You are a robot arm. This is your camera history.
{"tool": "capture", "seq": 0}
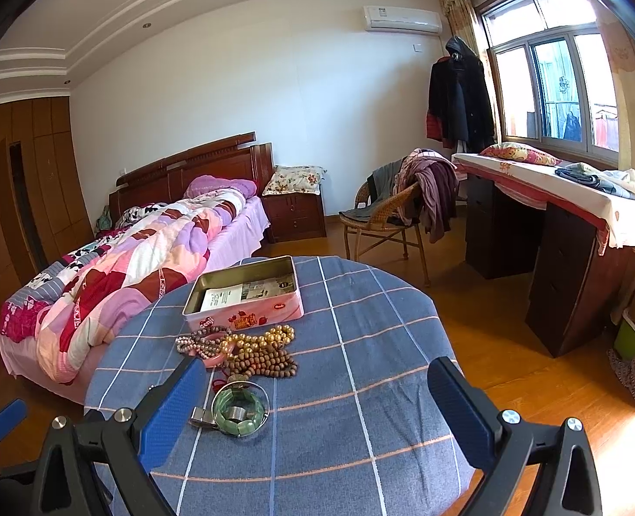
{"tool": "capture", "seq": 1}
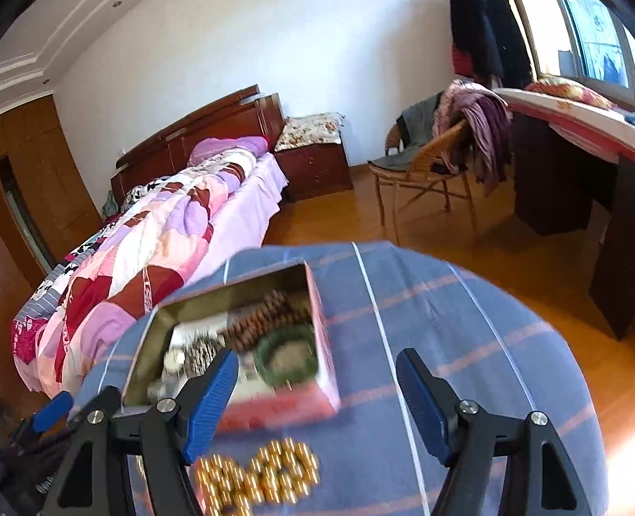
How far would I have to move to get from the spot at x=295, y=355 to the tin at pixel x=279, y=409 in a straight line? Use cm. It comes to 7 centimetres.
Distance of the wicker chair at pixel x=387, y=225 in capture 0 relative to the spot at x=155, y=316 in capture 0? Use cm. My estimate is 116 centimetres.
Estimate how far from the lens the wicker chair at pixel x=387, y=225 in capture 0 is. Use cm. Depth: 135 centimetres.
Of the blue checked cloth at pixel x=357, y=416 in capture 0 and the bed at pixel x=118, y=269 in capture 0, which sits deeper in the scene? That would be the bed.
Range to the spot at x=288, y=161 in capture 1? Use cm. It's about 195 centimetres away.
